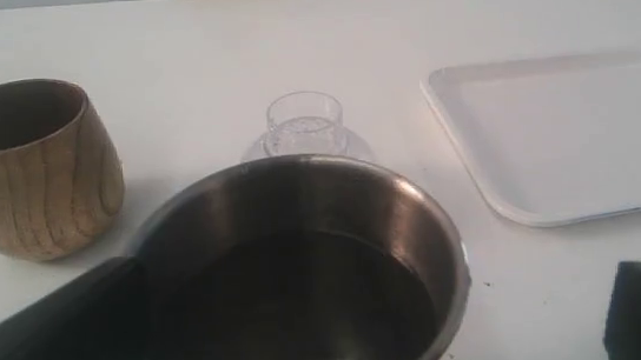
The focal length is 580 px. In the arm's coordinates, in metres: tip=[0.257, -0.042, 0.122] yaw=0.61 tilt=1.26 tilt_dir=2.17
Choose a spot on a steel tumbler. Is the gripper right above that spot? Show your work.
Steel tumbler: at (303, 305)
Going straight down, the gripper lands: below the image
Error right in the image: about -0.022 m
Error up in the image: about 0.042 m
Image right, in the arm's axes = (cos(yaw), sin(yaw)) = (cos(0.61), sin(0.61)) = (0.820, 0.573)
Image up, in the arm's axes = (-sin(yaw), cos(yaw)) = (-0.573, 0.820)
Move = error right * image right + error up * image up = -0.022 * (0.820, 0.573) + 0.042 * (-0.573, 0.820) = (-0.042, 0.022) m
Goal = tip + move = (0.257, -0.042) + (-0.042, 0.022) = (0.215, -0.020) m
Length of the move = sqrt((-0.042)^2 + 0.022^2) = 0.047 m
Lined up (within 0.02 m)? 0.047 >= 0.02, so no
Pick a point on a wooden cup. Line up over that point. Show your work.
Wooden cup: at (48, 168)
Going straight down, the gripper lands: below the image
Error right in the image: about -0.149 m
Error up in the image: about 0.131 m
Image right, in the arm's axes = (cos(yaw), sin(yaw)) = (cos(0.61), sin(0.61)) = (0.820, 0.573)
Image up, in the arm's axes = (-sin(yaw), cos(yaw)) = (-0.573, 0.820)
Move = error right * image right + error up * image up = -0.149 * (0.820, 0.573) + 0.131 * (-0.573, 0.820) = (-0.197, 0.022) m
Goal = tip + move = (0.257, -0.042) + (-0.197, 0.022) = (0.060, -0.020) m
Length of the move = sqrt((-0.197)^2 + 0.022^2) = 0.198 m
Lined up before moving (within 0.02 m)? 0.198 >= 0.02, so no
